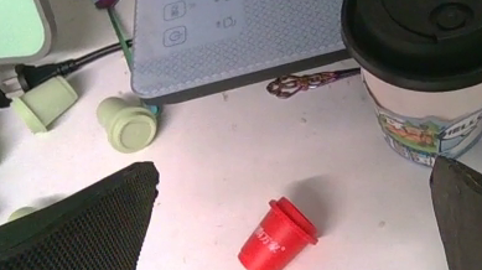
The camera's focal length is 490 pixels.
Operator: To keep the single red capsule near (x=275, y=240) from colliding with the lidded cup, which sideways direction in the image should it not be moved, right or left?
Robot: right
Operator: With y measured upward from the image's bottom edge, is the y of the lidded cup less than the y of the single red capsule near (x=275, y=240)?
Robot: no
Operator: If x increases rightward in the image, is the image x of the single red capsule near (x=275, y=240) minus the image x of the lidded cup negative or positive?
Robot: negative
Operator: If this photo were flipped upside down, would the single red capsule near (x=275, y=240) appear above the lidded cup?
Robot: yes
